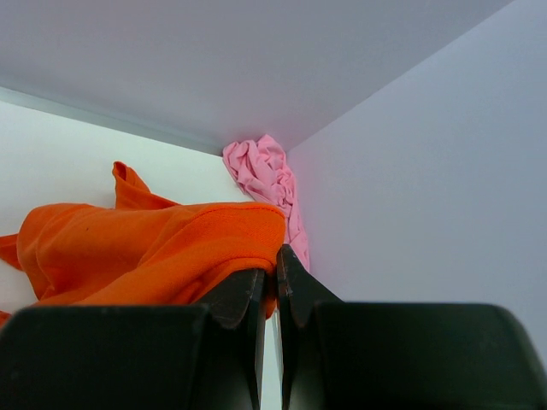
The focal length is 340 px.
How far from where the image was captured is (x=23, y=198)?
385mm

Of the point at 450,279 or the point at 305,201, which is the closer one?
the point at 450,279

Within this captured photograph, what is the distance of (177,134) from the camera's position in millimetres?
563

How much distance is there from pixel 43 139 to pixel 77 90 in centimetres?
7.9

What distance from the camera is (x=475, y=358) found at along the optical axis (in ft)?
0.098

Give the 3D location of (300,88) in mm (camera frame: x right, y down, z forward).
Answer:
(45, -173, 505)

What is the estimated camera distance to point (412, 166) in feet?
1.578

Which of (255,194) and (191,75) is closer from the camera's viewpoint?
(191,75)

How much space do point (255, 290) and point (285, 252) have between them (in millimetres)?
40

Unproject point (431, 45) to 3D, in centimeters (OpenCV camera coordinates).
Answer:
(21.9, -21.6, 45.5)

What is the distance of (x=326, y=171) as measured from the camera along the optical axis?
0.602 metres

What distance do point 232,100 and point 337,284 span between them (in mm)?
334

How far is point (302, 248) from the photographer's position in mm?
590

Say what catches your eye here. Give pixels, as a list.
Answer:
- loose orange-red t-shirt (145, 248)

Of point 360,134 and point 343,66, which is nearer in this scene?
point 343,66

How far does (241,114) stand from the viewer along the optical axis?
21.54 inches

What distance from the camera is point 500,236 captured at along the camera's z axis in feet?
1.268

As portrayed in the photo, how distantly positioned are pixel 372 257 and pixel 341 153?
18.7cm
